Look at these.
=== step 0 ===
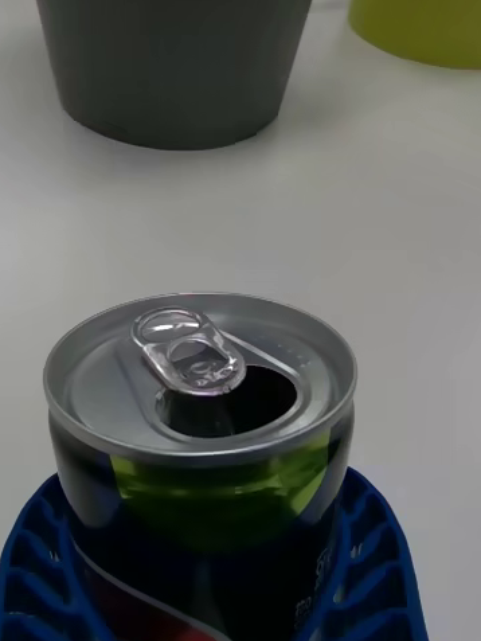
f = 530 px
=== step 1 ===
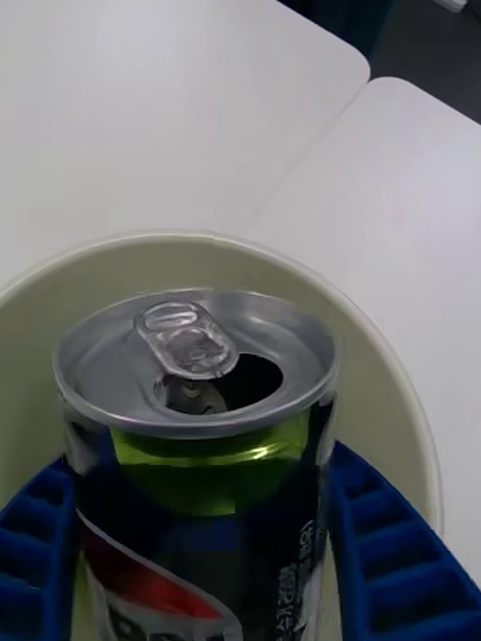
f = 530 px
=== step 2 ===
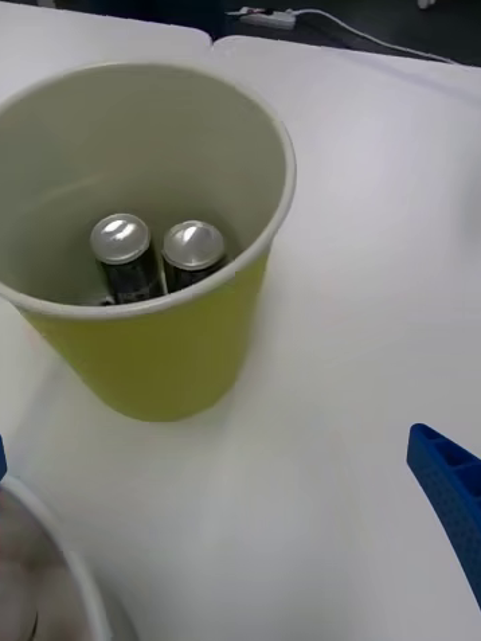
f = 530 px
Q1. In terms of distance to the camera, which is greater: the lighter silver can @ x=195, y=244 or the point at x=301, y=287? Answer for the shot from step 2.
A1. point at x=301, y=287

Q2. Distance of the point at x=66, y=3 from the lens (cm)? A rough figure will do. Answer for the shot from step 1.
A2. 56

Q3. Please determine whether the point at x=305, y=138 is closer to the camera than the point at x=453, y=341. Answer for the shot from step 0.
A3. No

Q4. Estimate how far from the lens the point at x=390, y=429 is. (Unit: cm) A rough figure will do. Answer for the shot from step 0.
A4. 22

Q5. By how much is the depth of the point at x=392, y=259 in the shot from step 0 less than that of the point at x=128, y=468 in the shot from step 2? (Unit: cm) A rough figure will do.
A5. 16

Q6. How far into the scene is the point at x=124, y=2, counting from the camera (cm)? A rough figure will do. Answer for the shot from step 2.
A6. 103

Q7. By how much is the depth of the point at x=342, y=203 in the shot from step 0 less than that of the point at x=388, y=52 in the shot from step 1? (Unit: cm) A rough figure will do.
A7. 138

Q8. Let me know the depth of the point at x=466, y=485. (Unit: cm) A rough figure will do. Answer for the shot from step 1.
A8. 44

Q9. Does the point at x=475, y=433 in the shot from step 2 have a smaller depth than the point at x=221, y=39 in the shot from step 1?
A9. Yes

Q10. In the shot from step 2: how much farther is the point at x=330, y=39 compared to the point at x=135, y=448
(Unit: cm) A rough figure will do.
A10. 156

